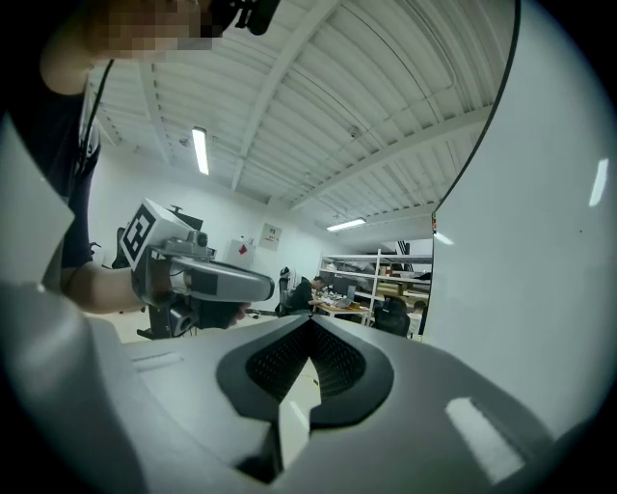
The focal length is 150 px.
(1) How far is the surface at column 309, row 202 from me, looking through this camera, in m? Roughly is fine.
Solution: About 3.2 m.
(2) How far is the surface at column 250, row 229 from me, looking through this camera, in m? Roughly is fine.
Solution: About 3.1 m.
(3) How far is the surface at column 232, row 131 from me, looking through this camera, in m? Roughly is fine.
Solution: About 1.6 m.
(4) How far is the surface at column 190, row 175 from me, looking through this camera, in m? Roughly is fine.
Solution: About 2.5 m.
